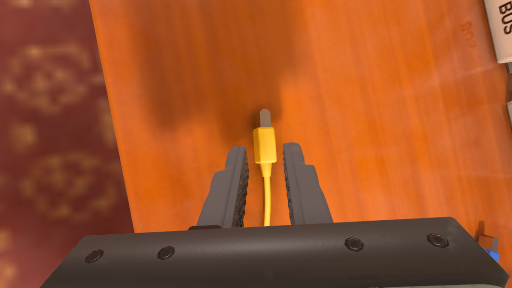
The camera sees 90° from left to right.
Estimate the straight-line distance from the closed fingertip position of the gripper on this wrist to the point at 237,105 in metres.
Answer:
0.052

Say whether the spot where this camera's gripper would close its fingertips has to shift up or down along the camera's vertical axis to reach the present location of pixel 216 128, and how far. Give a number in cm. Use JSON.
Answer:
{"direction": "up", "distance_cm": 2.0}

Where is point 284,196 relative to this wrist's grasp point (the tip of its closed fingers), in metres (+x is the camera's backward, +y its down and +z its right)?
(-0.036, 0.032, 0.016)

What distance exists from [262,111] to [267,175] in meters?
0.046

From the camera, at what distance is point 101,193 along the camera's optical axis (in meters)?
0.859

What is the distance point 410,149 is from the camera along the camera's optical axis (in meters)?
0.241

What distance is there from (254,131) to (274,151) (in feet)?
0.071

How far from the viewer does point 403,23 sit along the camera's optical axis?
25.1cm

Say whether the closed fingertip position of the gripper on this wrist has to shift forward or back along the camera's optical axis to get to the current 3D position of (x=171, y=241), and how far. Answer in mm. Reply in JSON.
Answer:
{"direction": "back", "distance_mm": 90}

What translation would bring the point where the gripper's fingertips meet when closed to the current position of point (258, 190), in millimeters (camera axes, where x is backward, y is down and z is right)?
(-30, 26, -4)

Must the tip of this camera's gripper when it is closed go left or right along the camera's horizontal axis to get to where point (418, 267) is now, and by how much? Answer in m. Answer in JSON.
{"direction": "right", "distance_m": 0.031}

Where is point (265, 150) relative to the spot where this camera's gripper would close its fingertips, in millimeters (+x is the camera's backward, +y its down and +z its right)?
(-18, -4, 1)

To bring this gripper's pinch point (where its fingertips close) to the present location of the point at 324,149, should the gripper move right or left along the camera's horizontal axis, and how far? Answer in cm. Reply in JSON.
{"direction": "right", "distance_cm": 5.1}

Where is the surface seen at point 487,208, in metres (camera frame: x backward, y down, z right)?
(-0.266, 0.067, 0.241)

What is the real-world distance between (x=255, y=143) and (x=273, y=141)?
0.046 ft

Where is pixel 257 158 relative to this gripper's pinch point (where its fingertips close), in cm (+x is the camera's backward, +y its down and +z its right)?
(-2.2, 0.1, -0.5)

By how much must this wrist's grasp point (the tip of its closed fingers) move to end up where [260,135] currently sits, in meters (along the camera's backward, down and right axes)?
(-0.018, -0.015, -0.003)

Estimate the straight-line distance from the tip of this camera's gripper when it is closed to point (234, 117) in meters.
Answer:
0.046

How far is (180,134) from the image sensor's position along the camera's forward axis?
179 mm

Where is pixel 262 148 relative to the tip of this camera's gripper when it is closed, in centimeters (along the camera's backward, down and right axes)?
(-1.7, -0.6, -0.1)
